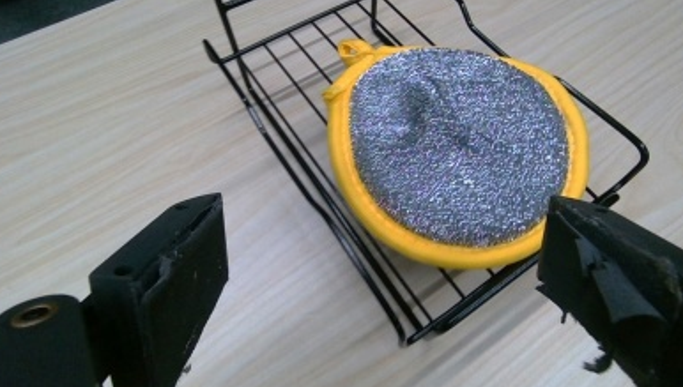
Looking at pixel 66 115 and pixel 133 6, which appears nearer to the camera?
pixel 66 115

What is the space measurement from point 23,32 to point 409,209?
1.459 meters

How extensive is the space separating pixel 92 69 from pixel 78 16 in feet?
0.206

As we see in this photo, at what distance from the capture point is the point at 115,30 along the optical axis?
0.297 m

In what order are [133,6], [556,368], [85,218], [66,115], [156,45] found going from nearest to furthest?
[556,368] → [85,218] → [66,115] → [156,45] → [133,6]

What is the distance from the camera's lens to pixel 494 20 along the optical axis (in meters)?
0.289

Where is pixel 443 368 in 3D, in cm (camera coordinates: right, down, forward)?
(5.0, 8.6, 18.6)

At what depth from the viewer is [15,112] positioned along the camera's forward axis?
0.265 meters

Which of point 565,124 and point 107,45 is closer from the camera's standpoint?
point 565,124

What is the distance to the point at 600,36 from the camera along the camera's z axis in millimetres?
279

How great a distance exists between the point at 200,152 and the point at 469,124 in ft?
0.539

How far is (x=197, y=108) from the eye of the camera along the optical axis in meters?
0.261

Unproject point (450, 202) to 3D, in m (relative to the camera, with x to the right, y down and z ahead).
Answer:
(0.047, 0.004, 0.163)

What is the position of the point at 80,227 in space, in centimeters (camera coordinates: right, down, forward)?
(-15.3, 2.0, 22.6)

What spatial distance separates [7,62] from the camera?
285 mm

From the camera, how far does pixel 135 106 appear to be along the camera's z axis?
263 mm

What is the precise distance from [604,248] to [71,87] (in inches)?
12.79

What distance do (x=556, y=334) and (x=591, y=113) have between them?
14.8cm

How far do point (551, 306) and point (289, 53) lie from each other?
233 mm

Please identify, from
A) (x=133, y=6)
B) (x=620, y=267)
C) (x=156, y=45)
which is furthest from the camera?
(x=133, y=6)

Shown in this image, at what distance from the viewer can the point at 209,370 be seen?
19.0 centimetres

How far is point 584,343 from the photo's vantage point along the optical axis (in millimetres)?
189
